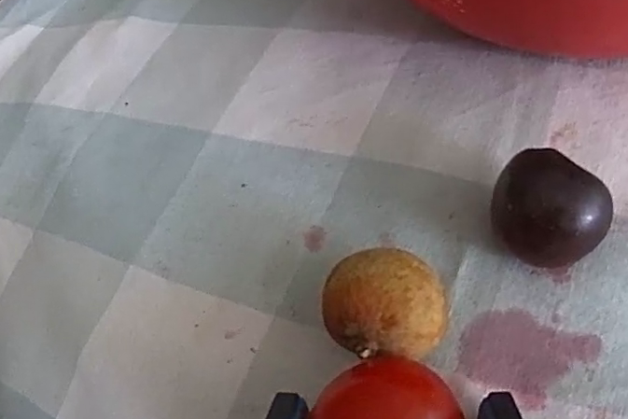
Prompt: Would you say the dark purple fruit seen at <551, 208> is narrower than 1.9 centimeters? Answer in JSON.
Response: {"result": false}

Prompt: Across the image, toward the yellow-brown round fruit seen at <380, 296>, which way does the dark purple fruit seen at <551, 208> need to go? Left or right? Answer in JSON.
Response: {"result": "left"}

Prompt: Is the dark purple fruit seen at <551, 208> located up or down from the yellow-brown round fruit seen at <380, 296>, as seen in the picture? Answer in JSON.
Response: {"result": "up"}

